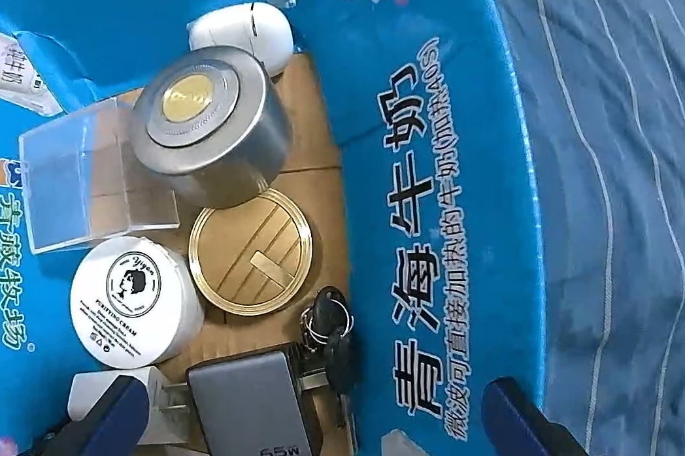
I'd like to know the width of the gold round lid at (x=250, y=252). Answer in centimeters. 6.7 cm
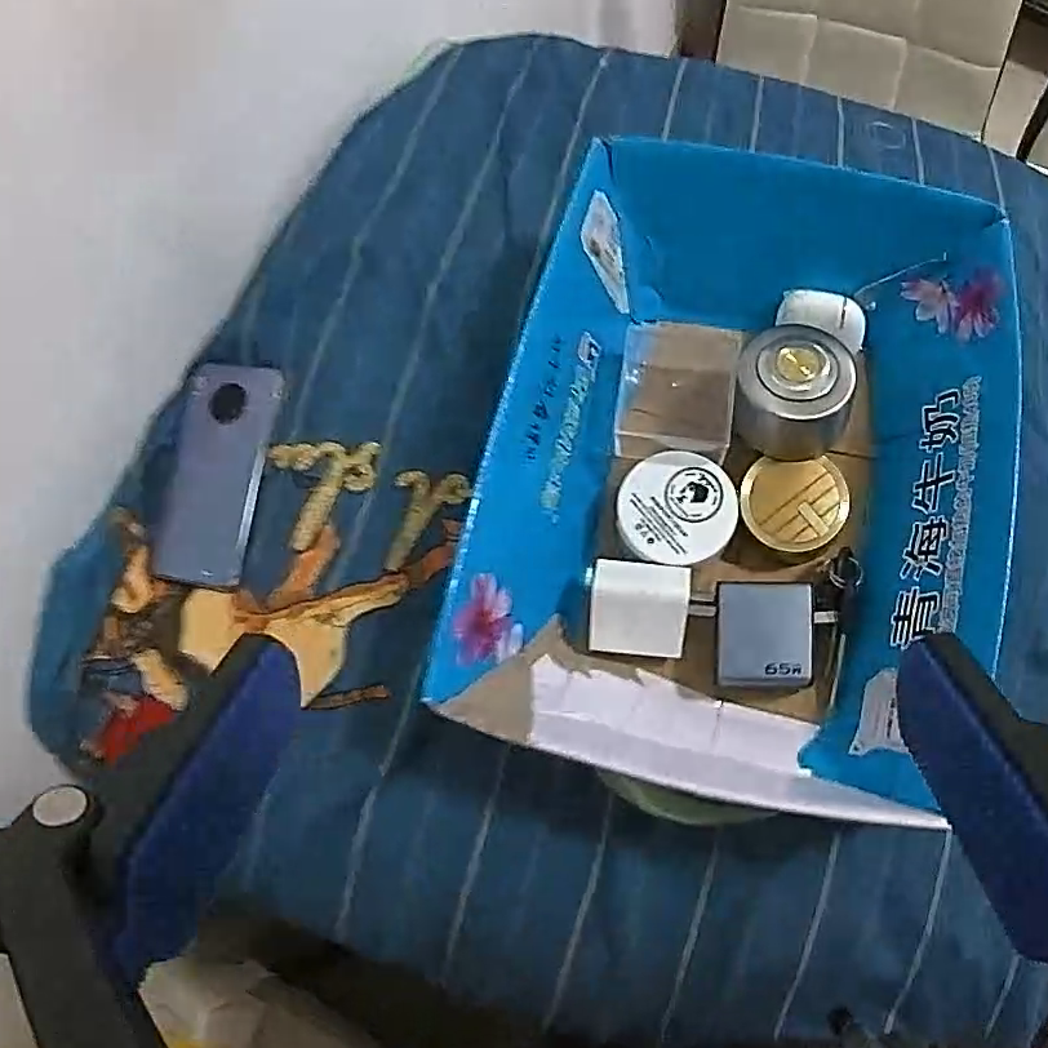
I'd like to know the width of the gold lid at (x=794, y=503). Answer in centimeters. 6.2 cm
